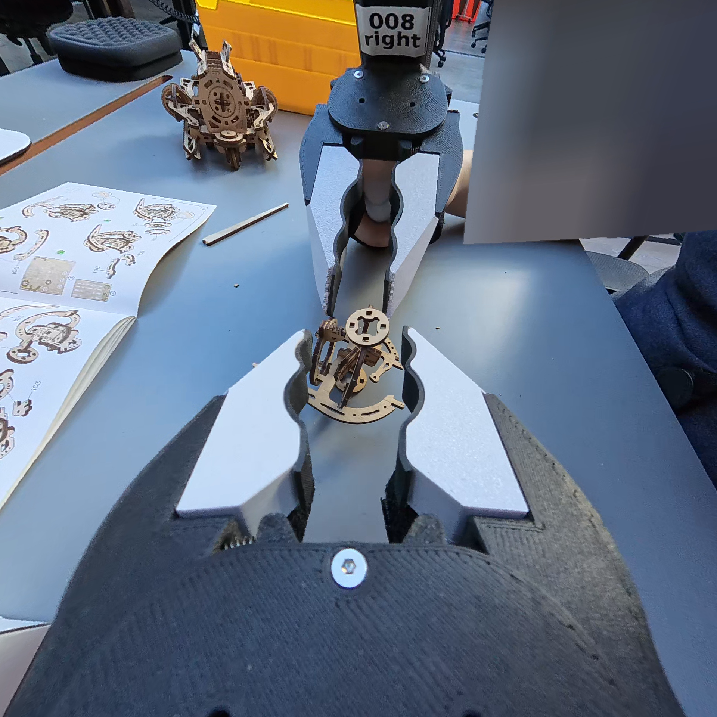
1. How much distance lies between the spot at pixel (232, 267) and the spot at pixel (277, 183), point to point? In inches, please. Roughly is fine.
6in
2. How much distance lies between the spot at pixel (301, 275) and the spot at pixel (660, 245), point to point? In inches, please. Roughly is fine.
94in
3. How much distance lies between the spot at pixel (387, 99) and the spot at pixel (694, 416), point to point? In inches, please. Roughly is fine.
11in
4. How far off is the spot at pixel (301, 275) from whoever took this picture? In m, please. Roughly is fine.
0.25m
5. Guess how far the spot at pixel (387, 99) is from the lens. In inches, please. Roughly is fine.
7in
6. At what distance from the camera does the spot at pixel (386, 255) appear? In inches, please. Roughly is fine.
11in
